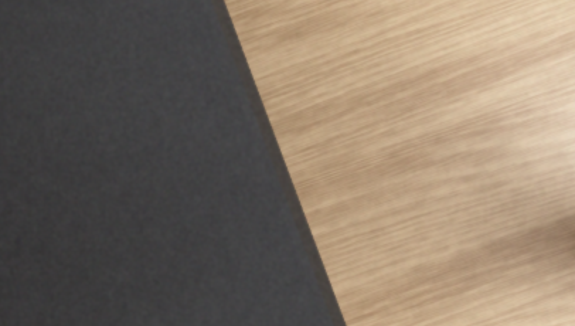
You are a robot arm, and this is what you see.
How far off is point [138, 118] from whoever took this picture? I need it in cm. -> approx. 22.1 centimeters
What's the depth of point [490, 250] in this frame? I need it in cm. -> approx. 86.4 centimeters
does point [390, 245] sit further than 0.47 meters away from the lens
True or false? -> true
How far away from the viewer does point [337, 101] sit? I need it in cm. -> approx. 86.8 centimeters
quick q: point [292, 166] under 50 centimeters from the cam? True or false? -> false
